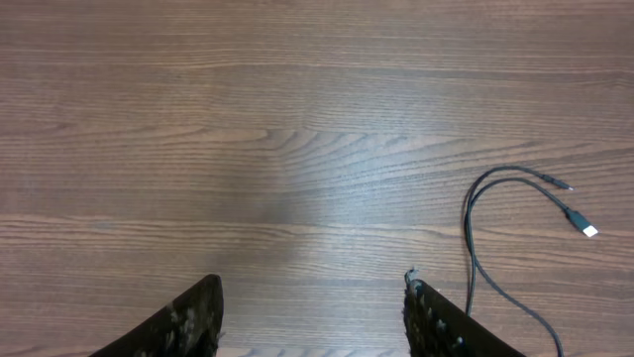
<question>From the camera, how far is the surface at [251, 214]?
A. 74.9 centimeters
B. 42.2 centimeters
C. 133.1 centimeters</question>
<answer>B.</answer>
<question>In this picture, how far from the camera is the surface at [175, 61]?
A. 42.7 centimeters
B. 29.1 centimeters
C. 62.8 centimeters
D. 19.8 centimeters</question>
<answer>A.</answer>
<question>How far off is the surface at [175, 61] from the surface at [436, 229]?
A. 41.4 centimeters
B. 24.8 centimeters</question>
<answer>A.</answer>
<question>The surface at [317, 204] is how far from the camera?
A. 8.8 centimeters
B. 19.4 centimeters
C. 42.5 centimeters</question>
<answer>C.</answer>
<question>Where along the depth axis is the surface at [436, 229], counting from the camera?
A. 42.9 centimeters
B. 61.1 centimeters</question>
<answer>A.</answer>
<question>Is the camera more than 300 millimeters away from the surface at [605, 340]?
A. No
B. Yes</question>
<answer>B.</answer>
